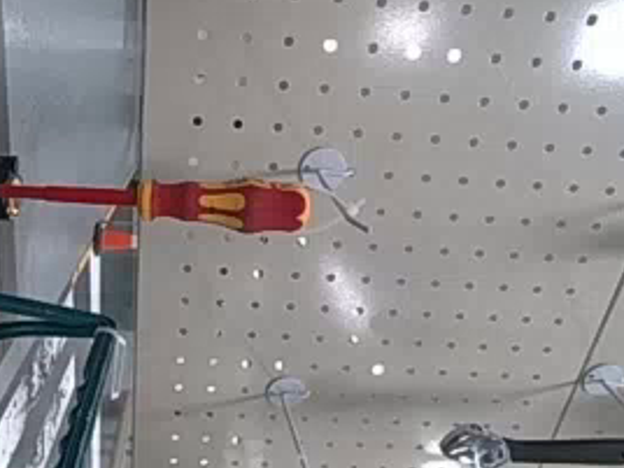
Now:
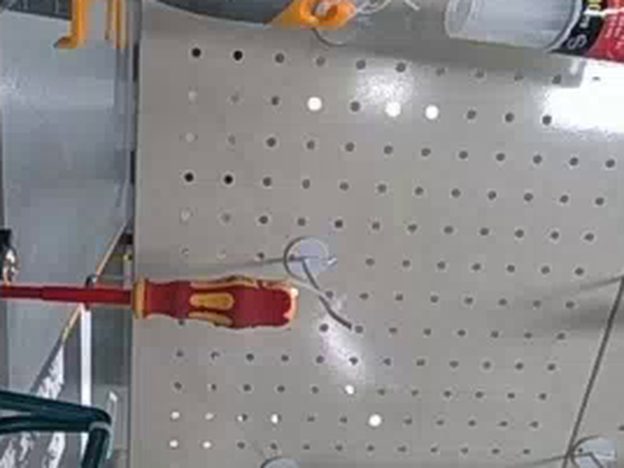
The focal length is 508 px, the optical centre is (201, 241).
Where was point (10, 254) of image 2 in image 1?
[17, 183]
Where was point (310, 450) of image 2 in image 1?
[318, 371]
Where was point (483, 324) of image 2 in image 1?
[502, 245]
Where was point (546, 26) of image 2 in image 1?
out of view
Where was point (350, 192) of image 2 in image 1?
[371, 98]
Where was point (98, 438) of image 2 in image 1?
[104, 342]
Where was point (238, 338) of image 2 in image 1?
[248, 253]
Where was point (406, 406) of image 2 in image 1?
[417, 328]
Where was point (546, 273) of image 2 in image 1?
[574, 192]
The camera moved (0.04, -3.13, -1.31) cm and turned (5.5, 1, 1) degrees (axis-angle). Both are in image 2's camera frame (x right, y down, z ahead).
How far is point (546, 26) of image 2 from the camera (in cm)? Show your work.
In image 1: out of view, so can't triangulate
Depth by eye ≈ 26.1 cm
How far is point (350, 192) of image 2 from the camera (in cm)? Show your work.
In image 1: (371, 98)
Lens distortion: small
Corrected for the turn = (371, 98) rotated by (-5.5, -1, -1) degrees = (356, 147)
Shift in y = 147 − 192 = -45 px
Pixels from centre = 147 − 241 = -94 px
Depth = (focal length × move down − pixels from centre × move ahead) / shift = (508 × (-3.13) − (-94) × (-1.31)) / (-45) = (-1590.04 − 123.14) / (-45) = -1713.18 / (-45) = 38.1 cm
